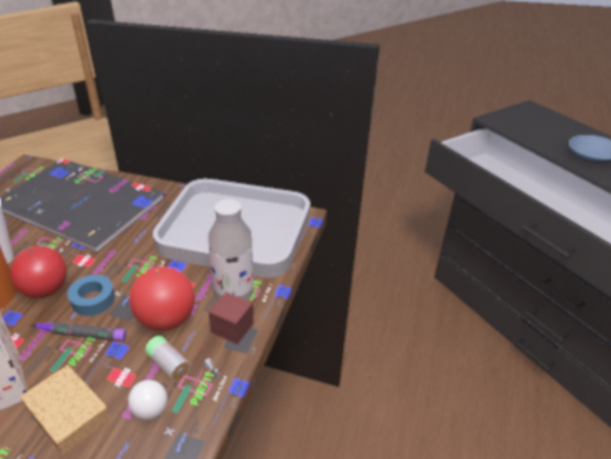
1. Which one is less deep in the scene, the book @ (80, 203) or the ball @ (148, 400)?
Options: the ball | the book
the ball
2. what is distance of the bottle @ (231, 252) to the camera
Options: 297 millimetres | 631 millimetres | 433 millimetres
631 millimetres
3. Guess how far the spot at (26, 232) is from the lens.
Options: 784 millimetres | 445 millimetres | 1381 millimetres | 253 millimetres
784 millimetres
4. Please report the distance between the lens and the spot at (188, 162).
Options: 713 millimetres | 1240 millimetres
1240 millimetres
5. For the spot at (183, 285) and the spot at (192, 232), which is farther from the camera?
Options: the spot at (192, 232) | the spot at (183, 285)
the spot at (192, 232)
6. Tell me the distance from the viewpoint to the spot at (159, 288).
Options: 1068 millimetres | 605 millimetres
605 millimetres
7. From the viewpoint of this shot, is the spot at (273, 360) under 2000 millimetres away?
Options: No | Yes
Yes
